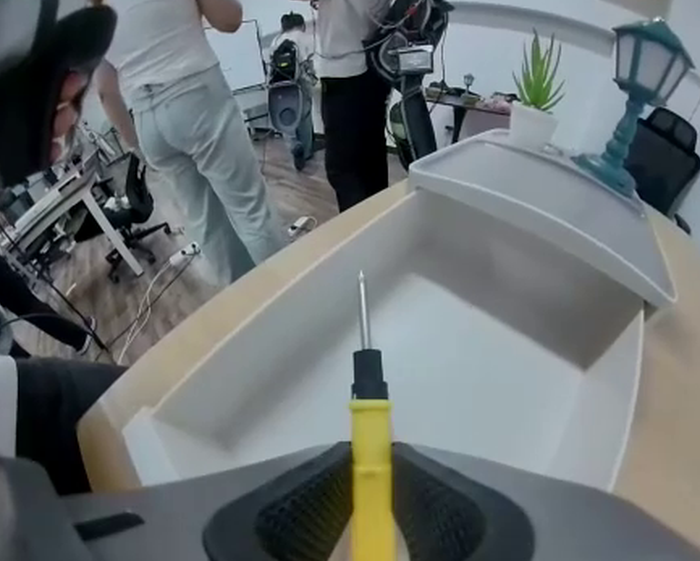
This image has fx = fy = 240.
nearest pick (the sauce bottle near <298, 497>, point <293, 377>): Not in the image
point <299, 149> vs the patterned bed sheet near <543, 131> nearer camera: No patterned bed sheet in view
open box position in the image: <235, 385>
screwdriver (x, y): <369, 476>
